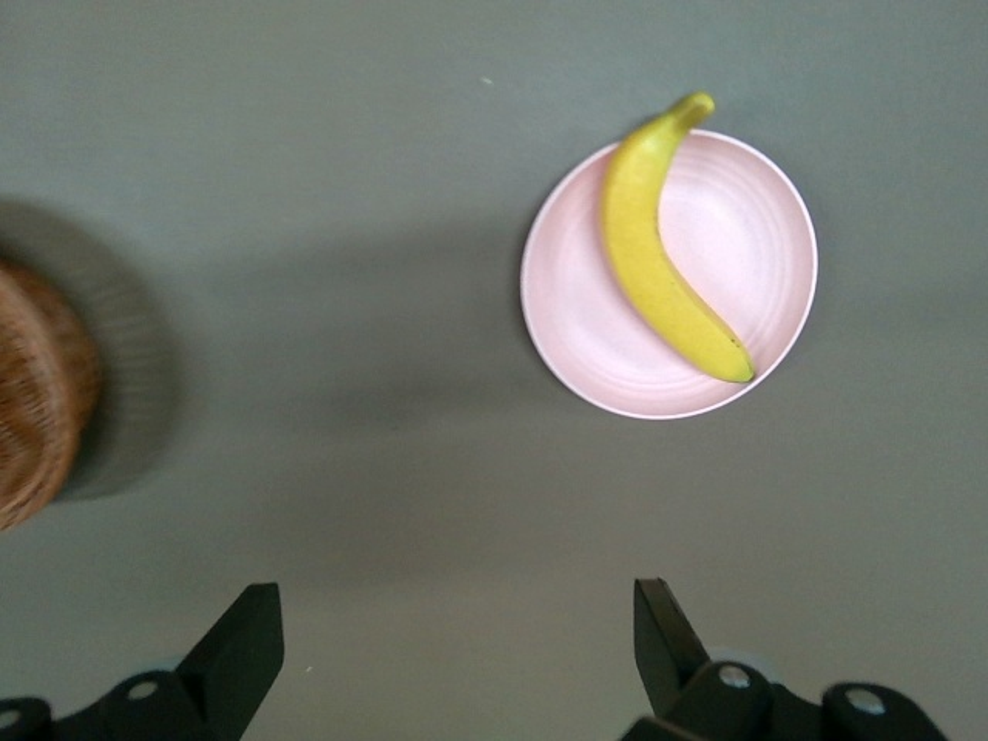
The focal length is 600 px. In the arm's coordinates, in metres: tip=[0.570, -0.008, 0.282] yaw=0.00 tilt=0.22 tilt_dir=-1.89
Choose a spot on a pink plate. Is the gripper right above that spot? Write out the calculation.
Pink plate: at (735, 224)
Where the gripper would land: (506, 327)
Gap right in the image ≈ 0.156 m
Gap up in the image ≈ 0.075 m
Image right, in the arm's axes = (cos(yaw), sin(yaw)) = (cos(0.00), sin(0.00)) = (1.000, 0.000)
Image up, in the arm's axes = (-sin(yaw), cos(yaw)) = (0.000, 1.000)
Move = gap right · image right + gap up · image up = 0.156 · (1.000, 0.000) + 0.075 · (0.000, 1.000) = (0.156, 0.075) m
Target = tip + move = (0.570, -0.008) + (0.156, 0.075) = (0.726, 0.067) m
Distance to move = √(0.156² + 0.075²) = 0.173 m
Lined up (within 0.02 m)? 0.173 ≥ 0.02, so no
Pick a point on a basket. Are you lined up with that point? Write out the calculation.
Basket: at (50, 358)
Where the gripper would land: (506, 327)
Gap right in the image ≈ -0.303 m
Gap up in the image ≈ -0.006 m
Image right, in the arm's axes = (cos(yaw), sin(yaw)) = (cos(0.00), sin(0.00)) = (1.000, 0.000)
Image up, in the arm's axes = (-sin(yaw), cos(yaw)) = (0.000, 1.000)
Move = gap right · image right + gap up · image up = -0.303 · (1.000, 0.000) + (-0.006) · (0.000, 1.000) = (-0.303, -0.006) m
Target = tip + move = (0.570, -0.008) + (-0.303, -0.006) = (0.267, -0.014) m
Distance to move = √((-0.303)² + (-0.006)²) = 0.303 m
Lined up (within 0.02 m)? 0.303 ≥ 0.02, so no
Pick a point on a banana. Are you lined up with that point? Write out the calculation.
Banana: at (659, 294)
Where the gripper would land: (506, 327)
Gap right in the image ≈ 0.106 m
Gap up in the image ≈ 0.030 m
Image right, in the arm's axes = (cos(yaw), sin(yaw)) = (cos(0.00), sin(0.00)) = (1.000, 0.000)
Image up, in the arm's axes = (-sin(yaw), cos(yaw)) = (0.000, 1.000)
Move = gap right · image right + gap up · image up = 0.106 · (1.000, 0.000) + 0.030 · (0.000, 1.000) = (0.106, 0.030) m
Target = tip + move = (0.570, -0.008) + (0.106, 0.030) = (0.676, 0.022) m
Distance to move = √(0.106² + 0.030²) = 0.110 m
Lined up (within 0.02 m)? 0.110 ≥ 0.02, so no
